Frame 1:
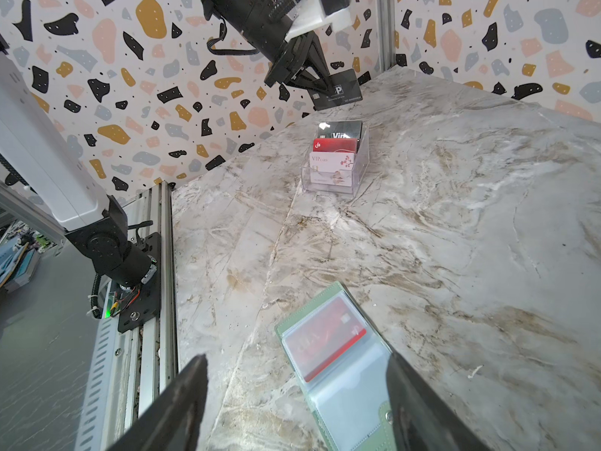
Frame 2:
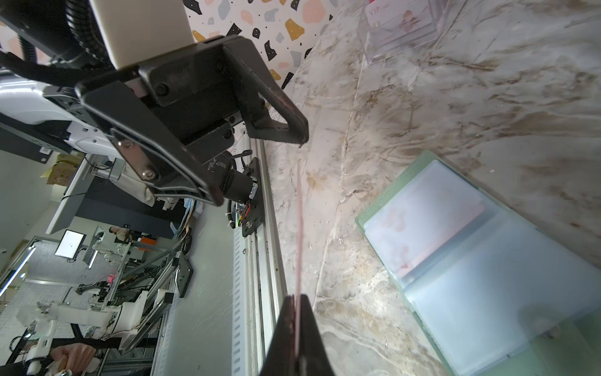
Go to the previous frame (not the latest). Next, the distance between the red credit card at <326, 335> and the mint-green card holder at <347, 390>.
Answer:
~0.056 m
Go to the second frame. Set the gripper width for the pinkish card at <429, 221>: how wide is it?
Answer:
~0.059 m
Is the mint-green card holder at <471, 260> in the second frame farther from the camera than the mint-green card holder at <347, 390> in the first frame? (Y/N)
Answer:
N
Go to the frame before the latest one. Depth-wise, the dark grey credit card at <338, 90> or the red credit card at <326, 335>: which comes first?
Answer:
the red credit card
